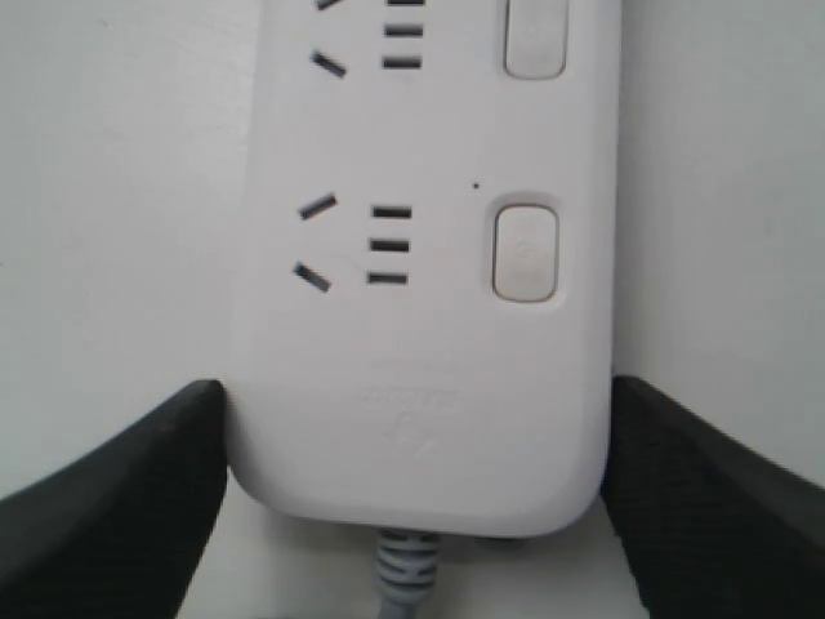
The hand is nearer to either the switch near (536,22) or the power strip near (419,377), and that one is the power strip.
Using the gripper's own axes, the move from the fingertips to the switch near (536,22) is 0.022 m right, 0.075 m up and 0.028 m forward.
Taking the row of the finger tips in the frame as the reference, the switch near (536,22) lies above it.
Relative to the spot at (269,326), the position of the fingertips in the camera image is lower.
